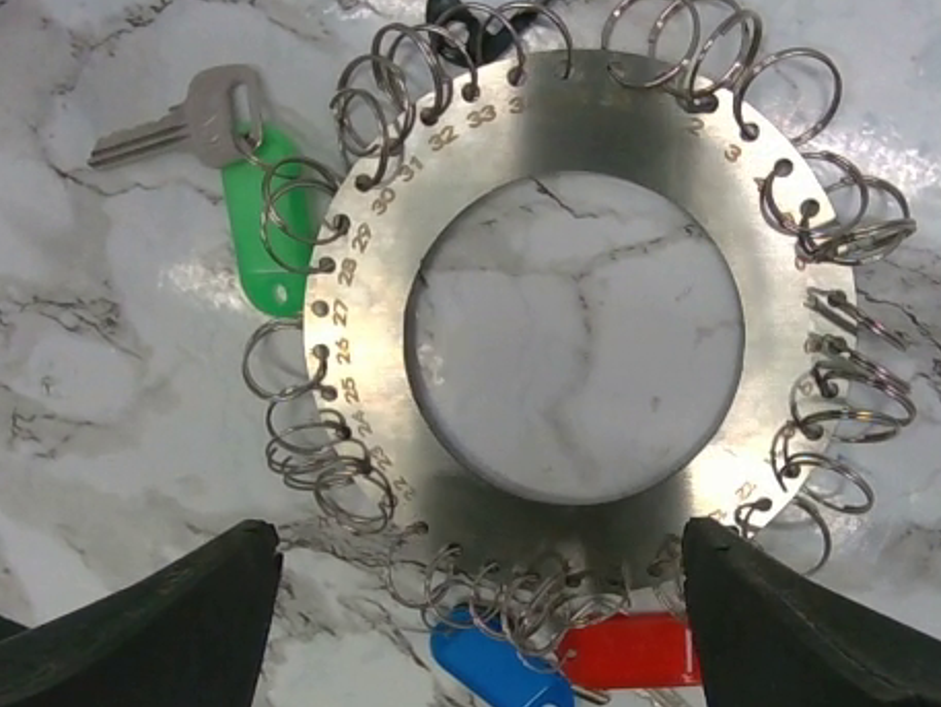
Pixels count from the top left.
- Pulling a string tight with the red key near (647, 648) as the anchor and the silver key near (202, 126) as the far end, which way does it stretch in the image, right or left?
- Left
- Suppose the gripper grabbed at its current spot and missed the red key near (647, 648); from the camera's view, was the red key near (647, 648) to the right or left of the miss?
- Right
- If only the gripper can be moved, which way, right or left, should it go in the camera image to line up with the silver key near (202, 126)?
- Left
